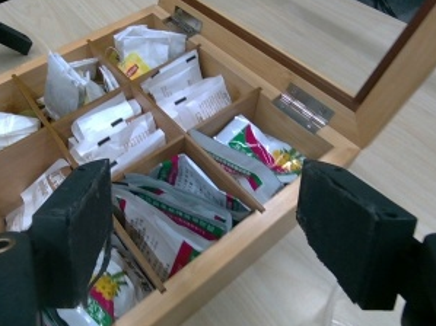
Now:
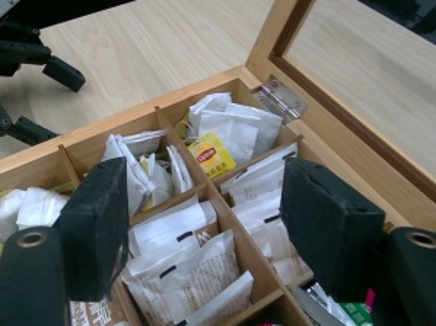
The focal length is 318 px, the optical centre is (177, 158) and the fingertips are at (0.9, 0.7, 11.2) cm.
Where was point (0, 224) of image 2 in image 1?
out of view
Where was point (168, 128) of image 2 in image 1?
[100, 56]
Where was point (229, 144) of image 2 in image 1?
[149, 61]
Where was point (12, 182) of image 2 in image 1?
out of view
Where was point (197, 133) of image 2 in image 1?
[122, 55]
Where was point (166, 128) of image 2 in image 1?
[99, 56]
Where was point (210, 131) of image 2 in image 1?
[132, 52]
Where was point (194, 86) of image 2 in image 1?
[117, 22]
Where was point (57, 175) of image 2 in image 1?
[15, 103]
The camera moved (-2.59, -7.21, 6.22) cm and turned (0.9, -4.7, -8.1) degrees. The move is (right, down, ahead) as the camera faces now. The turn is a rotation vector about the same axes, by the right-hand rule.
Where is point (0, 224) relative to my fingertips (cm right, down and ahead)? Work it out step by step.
In image 1: out of view, so can't triangulate
Depth ~ 20.0 cm
Right of the camera = (x - centre x) * depth / focal length = (0 - 177) * 20.0 / 318 = -11.1 cm
Down from the camera = (y - centre y) * depth / focal length = (224 - 158) * 20.0 / 318 = 4.2 cm
Offset = (right, down, depth) - fingertips = (-11.1, 4.2, 20.0) - (0.9, 0.7, 11.2) = (-12.0, 3.5, 8.8) cm
Is that point where the fingertips would close? no
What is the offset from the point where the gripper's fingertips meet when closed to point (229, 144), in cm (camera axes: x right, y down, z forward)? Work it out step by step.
In image 1: (149, 61)
Lens distortion: small
With the camera's turn undone = (149, 61) rotated by (-0.9, 4.7, 8.1) degrees = (189, 65)
Shift in y = 65 - 144 = -79 px
Pixels from centre = 65 - 158 = -93 px
Depth = (focal length * move down - pixels from centre * move ahead) / shift = (318 * (-7.21) - (-93) * 6.22) / (-79) = (-2292.78 - (-578.46)) / (-79) = -1714.32 / (-79) = 21.7 cm
Right of the camera = (x - centre x) * depth / focal length = (229 - 177) * 21.7 / 318 = 3.5 cm
Down from the camera = (y - centre y) * depth / focal length = (144 - 158) * 21.7 / 318 = -1.0 cm
Offset = (right, down, depth) - fingertips = (3.5, -1.0, 21.7) - (0.9, 0.7, 11.2) = (2.6, -1.7, 10.5) cm
Is that point where the fingertips would close? no
